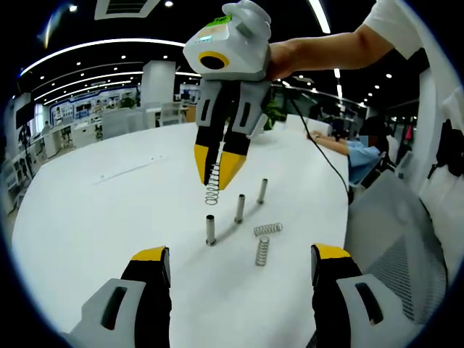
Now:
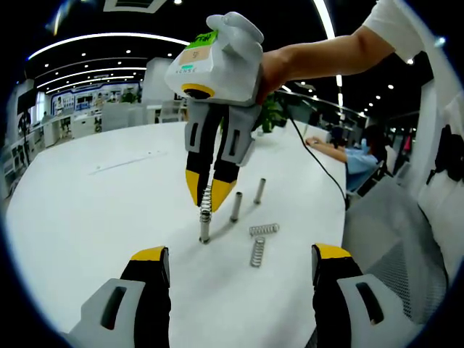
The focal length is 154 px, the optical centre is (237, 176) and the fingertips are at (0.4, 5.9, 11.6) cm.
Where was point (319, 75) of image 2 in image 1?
[322, 67]
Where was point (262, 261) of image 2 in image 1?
[266, 261]
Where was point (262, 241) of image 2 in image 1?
[267, 240]
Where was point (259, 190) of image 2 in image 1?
[262, 190]
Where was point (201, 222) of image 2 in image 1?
[207, 224]
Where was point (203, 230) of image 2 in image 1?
[209, 233]
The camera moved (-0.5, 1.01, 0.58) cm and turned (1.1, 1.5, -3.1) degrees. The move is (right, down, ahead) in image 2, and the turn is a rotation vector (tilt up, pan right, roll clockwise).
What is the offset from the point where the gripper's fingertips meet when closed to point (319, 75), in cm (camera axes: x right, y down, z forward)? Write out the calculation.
In image 1: (322, 67)
Lens distortion: too large to triangulate
Estimated depth ≈ 16.5 cm
Right of the camera ≈ 11.9 cm
Down from the camera ≈ -14.8 cm
From the fingertips = (right, down, depth) − fingertips = (11.9, -14.8, 16.5) − (0.4, 5.9, 11.6) = (11.5, -20.7, 4.9) cm
Between the fingers? no
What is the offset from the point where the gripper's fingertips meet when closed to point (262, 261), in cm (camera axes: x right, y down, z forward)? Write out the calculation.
In image 1: (266, 261)
Lens distortion: too large to triangulate
Estimated depth ≈ 20.4 cm
Right of the camera ≈ 3.6 cm
Down from the camera ≈ 12.8 cm
From the fingertips = (right, down, depth) − fingertips = (3.6, 12.8, 20.4) − (0.4, 5.9, 11.6) = (3.2, 6.9, 8.8) cm
Between the fingers? no
